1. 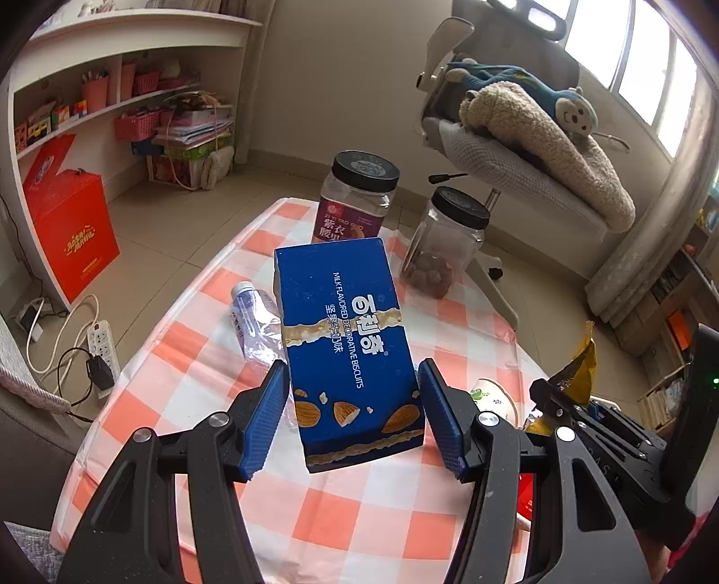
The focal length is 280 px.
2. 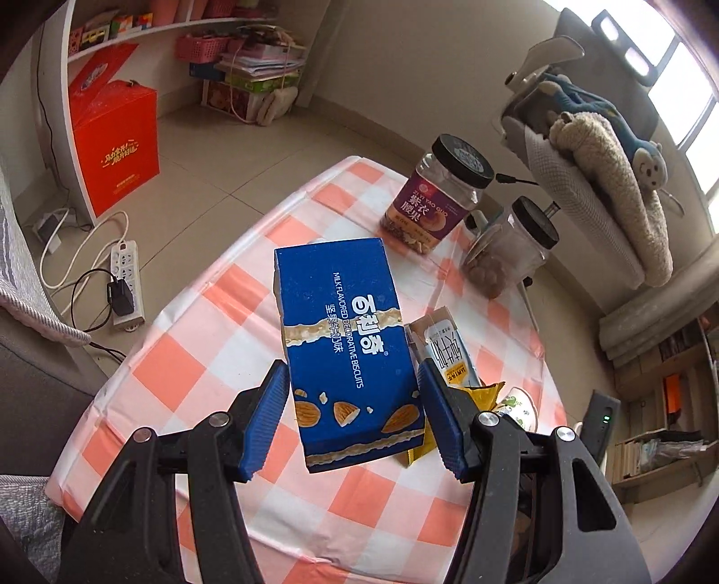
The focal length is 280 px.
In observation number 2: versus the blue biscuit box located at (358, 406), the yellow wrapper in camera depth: farther
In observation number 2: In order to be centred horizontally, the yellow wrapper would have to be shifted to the left.
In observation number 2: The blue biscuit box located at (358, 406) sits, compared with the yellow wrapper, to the left in the photo.
